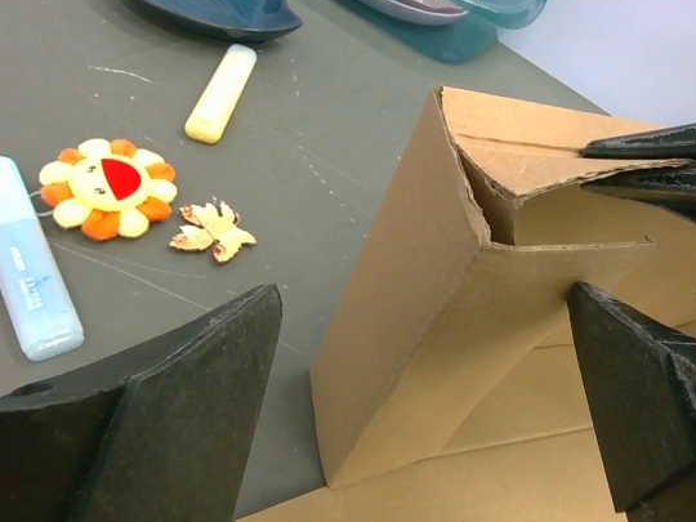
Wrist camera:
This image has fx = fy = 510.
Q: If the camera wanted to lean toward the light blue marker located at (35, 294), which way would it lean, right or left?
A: left
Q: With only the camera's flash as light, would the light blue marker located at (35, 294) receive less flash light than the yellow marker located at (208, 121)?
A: no
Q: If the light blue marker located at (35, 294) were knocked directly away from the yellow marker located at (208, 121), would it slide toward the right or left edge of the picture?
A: left
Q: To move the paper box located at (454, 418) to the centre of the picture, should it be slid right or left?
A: left
